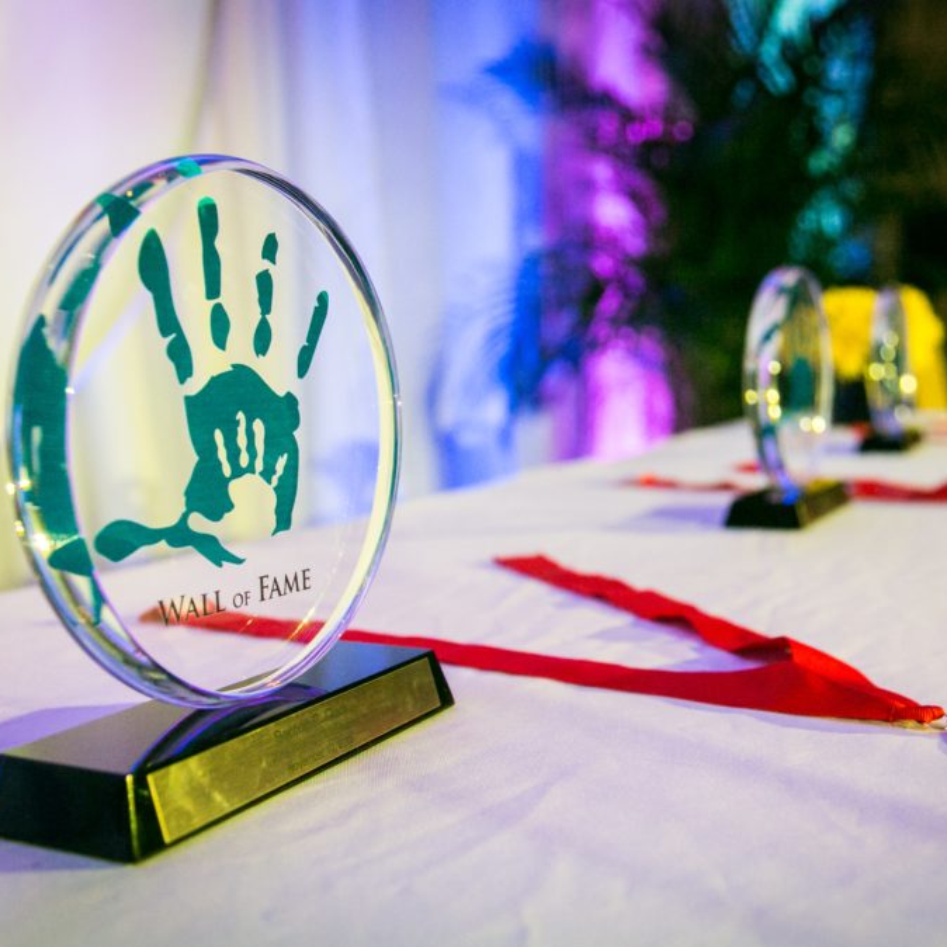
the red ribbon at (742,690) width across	36 millimeters
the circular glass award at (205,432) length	168 millimeters
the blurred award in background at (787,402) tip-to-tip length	157 millimeters
